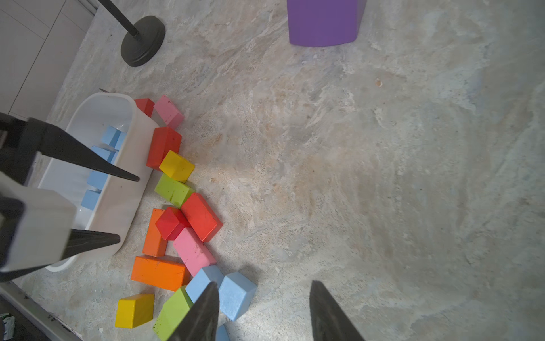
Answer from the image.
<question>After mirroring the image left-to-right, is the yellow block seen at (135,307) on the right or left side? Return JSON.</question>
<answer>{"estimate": "right"}</answer>
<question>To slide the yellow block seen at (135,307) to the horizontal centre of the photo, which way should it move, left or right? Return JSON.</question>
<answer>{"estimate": "right"}</answer>
